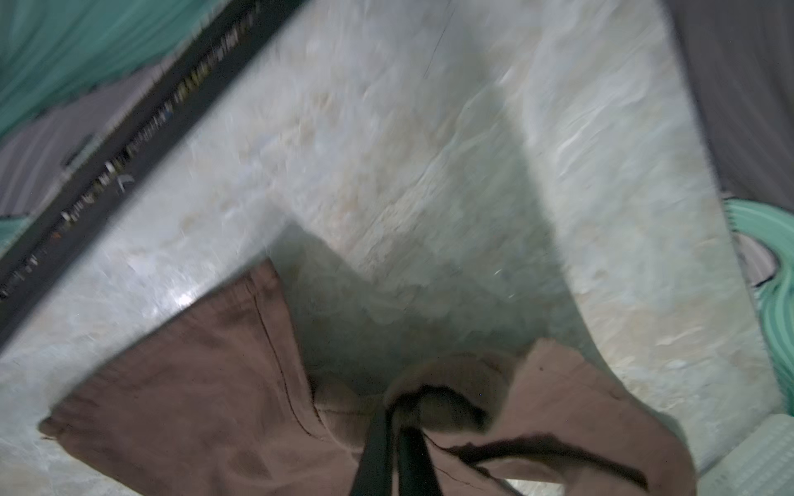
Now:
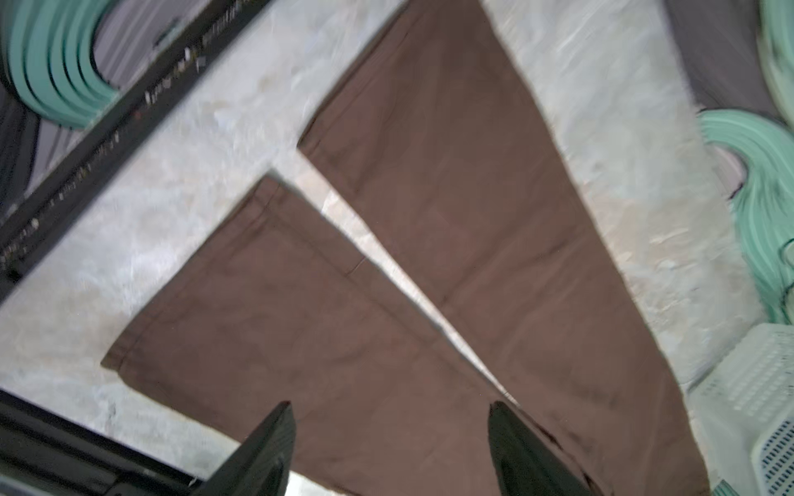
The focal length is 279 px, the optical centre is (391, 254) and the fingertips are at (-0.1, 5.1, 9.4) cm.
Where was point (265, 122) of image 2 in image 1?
[191, 264]
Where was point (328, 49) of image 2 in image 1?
[265, 180]
